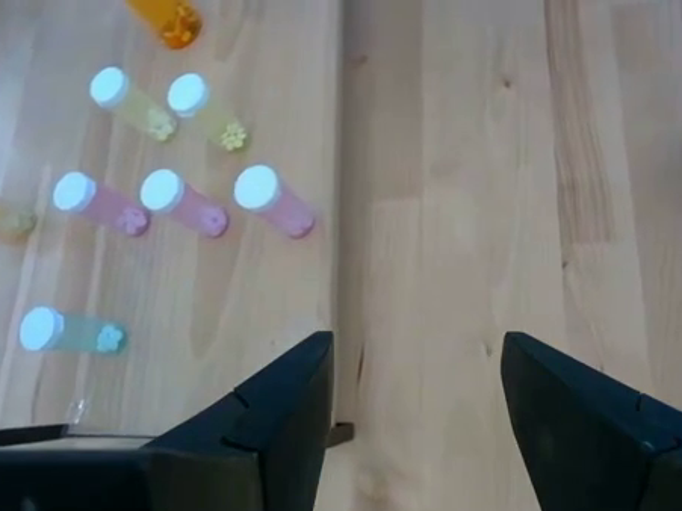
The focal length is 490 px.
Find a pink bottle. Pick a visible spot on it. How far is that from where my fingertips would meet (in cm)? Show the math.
Where the fingertips would meet: at (417, 362), depth ≈ 11.0 cm
Pink bottle: at (265, 197), depth ≈ 27.2 cm
Forward = object depth - fingertip depth = 27.2 - 11.0 = 16.2 cm
Right of the fingertips ≈ -6.9 cm
Down from the fingertips ≈ -6.3 cm
Straight-line distance = sqrt(forward^2 + right^2 + down^2) = sqrt(16.2^2 + (-6.9)^2 + (-6.3)^2) = 18.7 cm
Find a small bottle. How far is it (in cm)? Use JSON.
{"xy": [114, 91], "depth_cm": 32.3}
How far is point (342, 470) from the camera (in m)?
0.329
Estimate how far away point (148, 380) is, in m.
0.334
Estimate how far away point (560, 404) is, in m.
0.080
